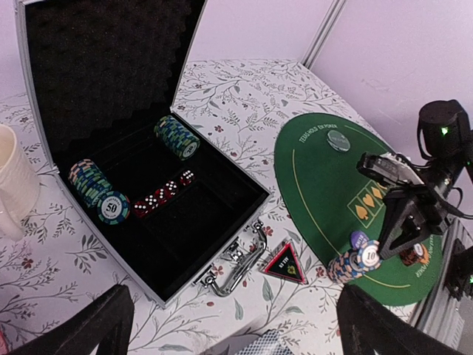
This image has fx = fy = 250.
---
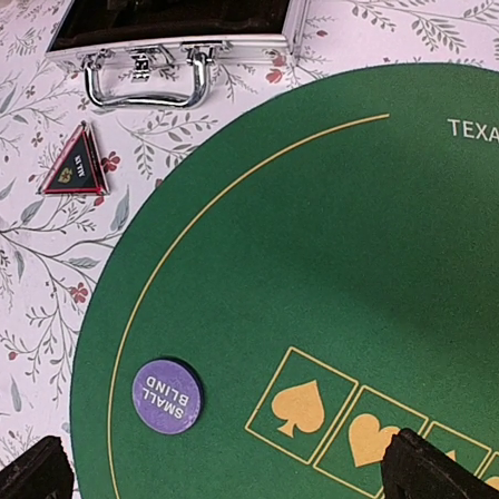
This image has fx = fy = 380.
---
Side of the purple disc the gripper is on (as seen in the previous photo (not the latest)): left
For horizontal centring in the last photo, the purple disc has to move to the right.
